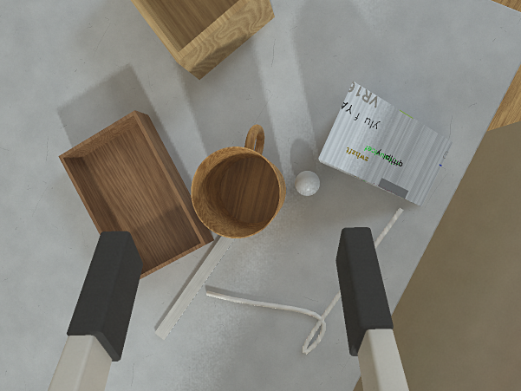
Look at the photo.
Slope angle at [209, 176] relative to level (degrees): 87
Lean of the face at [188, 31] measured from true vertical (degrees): 90
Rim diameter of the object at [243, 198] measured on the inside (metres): 0.091
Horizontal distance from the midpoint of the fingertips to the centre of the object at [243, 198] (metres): 0.065
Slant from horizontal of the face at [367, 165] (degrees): 33
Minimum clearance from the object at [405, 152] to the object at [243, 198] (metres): 0.044
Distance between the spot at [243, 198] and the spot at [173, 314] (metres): 0.180
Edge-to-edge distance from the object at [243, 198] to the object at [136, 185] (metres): 0.031
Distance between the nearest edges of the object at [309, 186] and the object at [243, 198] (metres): 0.012
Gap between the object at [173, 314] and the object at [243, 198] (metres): 0.017
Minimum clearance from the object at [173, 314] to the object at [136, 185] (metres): 0.005
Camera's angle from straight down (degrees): 10
